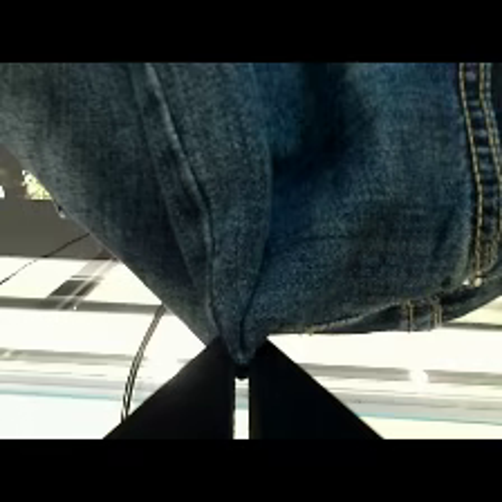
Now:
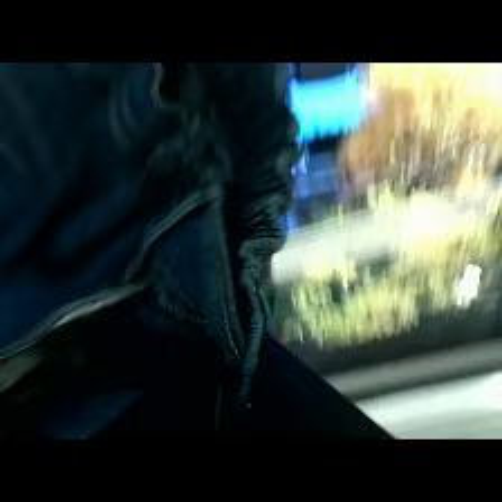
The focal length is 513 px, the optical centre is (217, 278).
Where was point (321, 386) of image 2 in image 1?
on the gripper
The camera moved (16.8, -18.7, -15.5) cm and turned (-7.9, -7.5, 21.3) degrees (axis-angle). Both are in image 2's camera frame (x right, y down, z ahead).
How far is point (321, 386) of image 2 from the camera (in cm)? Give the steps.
Match in image 1: it moves with the camera, so can't triangulate
Depth: about 12.0 cm
